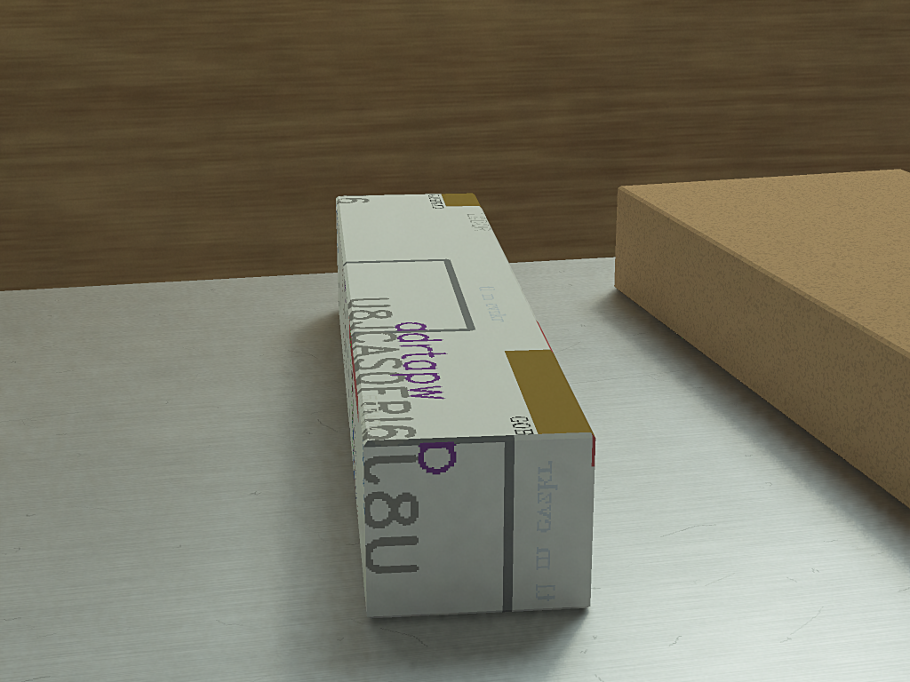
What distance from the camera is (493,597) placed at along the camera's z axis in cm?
28.9

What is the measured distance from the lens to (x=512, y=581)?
0.288 metres

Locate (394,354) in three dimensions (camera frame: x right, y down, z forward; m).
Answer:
(-0.013, 0.003, 0.322)

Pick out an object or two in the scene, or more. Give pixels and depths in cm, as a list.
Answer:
- box (457,418): 28.7 cm

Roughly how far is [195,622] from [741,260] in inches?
7.31

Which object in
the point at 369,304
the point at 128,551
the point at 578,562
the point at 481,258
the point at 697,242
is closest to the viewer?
the point at 578,562

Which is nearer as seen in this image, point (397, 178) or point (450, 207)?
point (450, 207)

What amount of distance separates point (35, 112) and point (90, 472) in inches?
16.11

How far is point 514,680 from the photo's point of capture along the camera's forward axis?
0.267 metres

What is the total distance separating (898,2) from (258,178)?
1.118 ft

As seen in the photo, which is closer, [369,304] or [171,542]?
[171,542]

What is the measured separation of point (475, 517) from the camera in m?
0.283

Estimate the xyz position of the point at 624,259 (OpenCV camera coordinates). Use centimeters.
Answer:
(5.3, -2.6, 48.6)

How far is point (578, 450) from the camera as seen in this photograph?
28.1 centimetres

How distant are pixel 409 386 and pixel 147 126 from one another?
46.6 centimetres

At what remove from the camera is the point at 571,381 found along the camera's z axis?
413 millimetres

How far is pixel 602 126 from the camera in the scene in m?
0.781

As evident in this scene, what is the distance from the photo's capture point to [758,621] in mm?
287
